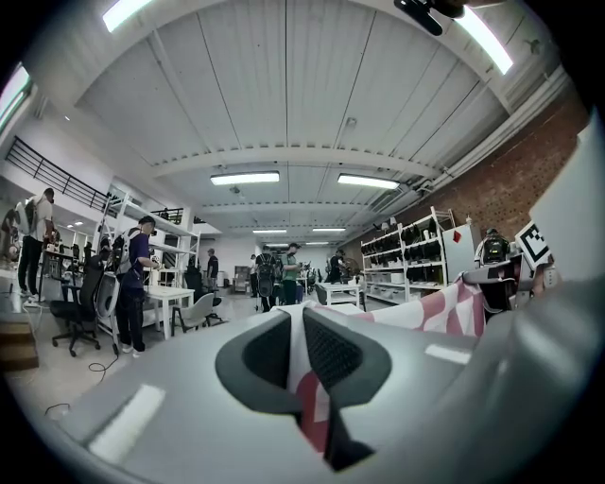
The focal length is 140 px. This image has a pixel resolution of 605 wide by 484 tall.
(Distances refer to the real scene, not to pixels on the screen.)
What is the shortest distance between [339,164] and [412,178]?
1.820m

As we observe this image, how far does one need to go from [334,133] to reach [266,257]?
2846mm

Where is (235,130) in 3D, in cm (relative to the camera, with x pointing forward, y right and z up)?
(161.5, -84.5, 148.4)

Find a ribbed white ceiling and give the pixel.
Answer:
(312, 86)

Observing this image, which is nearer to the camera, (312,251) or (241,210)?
(241,210)

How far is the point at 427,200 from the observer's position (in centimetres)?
259.0

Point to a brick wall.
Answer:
(510, 190)

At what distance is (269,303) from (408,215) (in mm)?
4353

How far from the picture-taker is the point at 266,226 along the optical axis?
197.21 inches

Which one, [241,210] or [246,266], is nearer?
[241,210]

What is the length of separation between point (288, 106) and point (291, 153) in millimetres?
708

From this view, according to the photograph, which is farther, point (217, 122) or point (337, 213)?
point (337, 213)

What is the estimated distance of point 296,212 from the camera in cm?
435.6

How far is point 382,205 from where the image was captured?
3.413 m

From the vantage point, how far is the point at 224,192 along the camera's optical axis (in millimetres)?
3145

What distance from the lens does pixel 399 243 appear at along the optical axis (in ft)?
9.839

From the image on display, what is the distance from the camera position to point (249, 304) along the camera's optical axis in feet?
13.028

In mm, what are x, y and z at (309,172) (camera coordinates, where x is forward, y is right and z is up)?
(2642, 253, 1278)

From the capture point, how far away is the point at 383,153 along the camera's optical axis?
2.020 m
